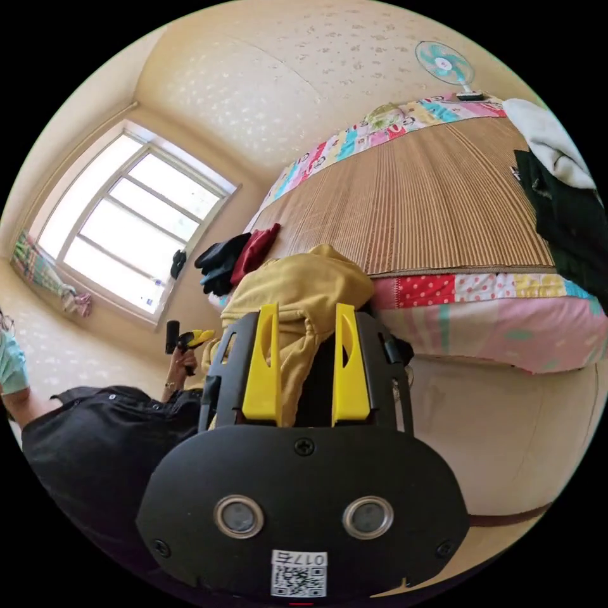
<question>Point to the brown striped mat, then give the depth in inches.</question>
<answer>(430, 203), 14.2 inches</answer>
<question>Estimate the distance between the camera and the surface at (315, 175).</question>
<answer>40.5 inches</answer>
